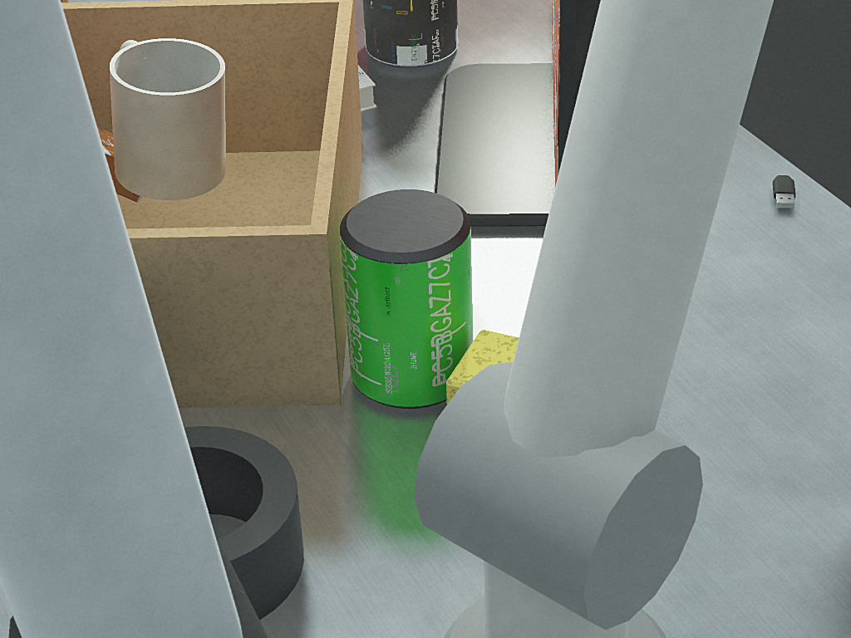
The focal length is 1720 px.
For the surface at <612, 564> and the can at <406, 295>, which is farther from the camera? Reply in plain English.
The can at <406, 295> is deeper.

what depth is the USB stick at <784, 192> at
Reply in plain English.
Estimated at 1.172 metres.

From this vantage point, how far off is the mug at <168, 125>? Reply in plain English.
I'd say 1.069 metres.

